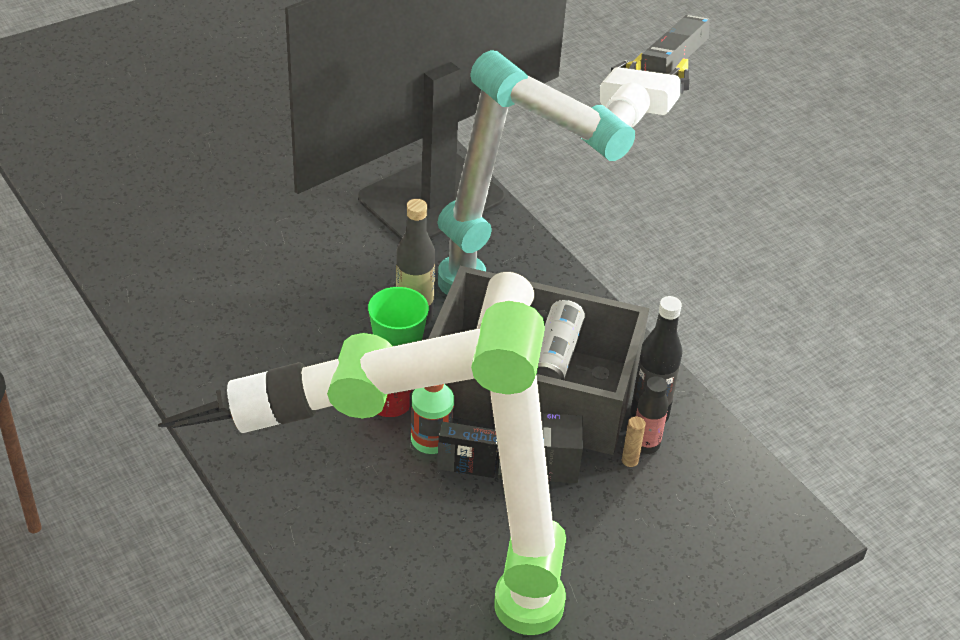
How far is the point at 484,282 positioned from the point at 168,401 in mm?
513

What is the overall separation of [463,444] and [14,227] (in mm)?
2057

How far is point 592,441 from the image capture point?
218.0 centimetres

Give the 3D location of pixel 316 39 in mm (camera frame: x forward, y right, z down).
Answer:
(2182, -242, -415)

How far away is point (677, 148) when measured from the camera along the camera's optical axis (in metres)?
4.115

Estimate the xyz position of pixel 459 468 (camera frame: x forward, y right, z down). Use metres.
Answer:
(2.143, -0.030, 0.216)

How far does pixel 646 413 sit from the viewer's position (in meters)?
2.135

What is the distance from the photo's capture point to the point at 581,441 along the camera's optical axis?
2102 millimetres

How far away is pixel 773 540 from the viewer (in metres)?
2.089

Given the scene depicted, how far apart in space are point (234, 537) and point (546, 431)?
1194 millimetres

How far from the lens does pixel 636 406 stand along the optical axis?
222.1 cm

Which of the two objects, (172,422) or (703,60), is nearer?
(172,422)

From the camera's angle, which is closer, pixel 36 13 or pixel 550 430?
pixel 550 430

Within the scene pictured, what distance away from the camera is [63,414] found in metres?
3.313

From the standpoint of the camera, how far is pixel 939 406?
345.9cm

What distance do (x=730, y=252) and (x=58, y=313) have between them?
66.53 inches

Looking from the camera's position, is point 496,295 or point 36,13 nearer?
point 496,295
